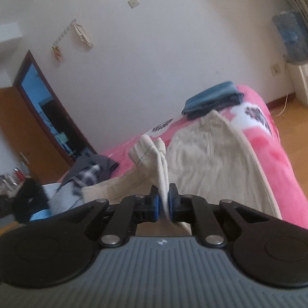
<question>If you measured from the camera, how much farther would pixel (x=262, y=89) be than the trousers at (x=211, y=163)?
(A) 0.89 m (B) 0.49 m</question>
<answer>A</answer>
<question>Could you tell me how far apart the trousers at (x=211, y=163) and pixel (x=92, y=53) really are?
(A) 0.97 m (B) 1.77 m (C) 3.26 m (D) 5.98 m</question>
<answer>B</answer>
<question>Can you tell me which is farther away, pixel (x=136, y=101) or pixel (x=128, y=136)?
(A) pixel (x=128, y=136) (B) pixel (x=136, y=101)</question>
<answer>A</answer>
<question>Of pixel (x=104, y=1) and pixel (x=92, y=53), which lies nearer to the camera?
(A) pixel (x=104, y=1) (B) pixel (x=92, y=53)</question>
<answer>A</answer>
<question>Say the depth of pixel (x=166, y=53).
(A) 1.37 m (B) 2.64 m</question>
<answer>A</answer>
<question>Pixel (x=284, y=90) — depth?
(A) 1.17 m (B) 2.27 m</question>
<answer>A</answer>
